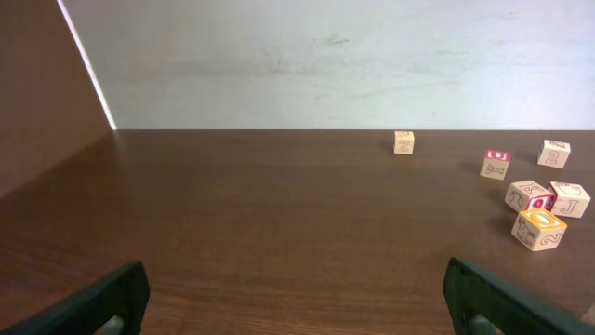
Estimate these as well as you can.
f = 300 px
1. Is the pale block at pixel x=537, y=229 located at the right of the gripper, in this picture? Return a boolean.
true
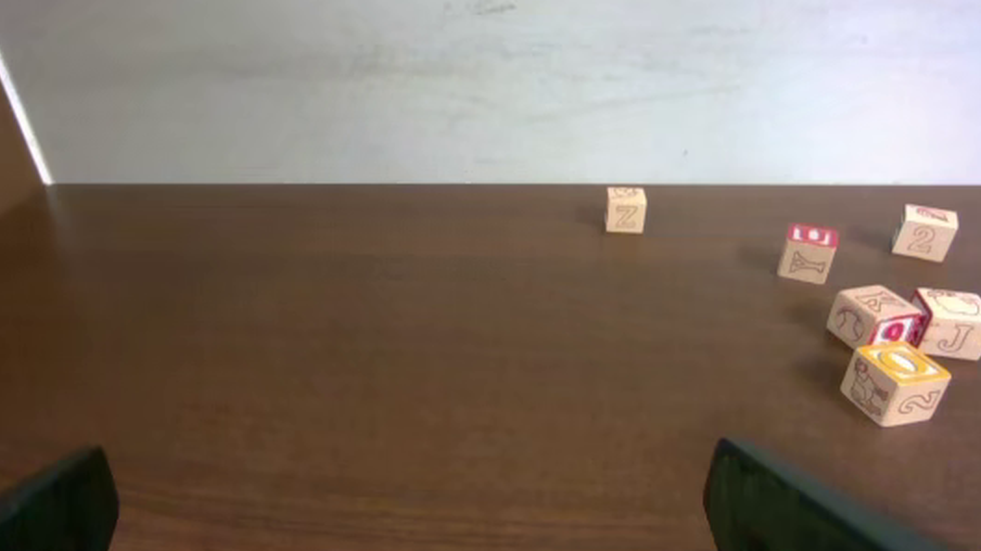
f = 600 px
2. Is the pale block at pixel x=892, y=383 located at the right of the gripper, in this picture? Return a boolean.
true
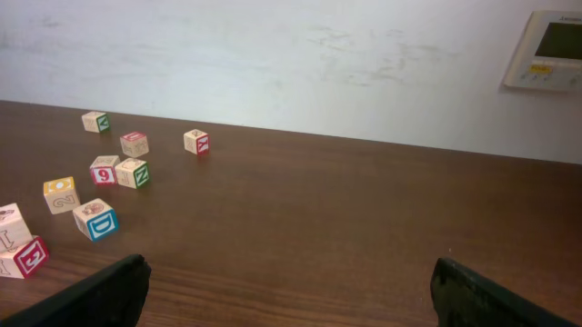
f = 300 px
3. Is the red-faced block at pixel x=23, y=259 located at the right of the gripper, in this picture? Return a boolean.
false
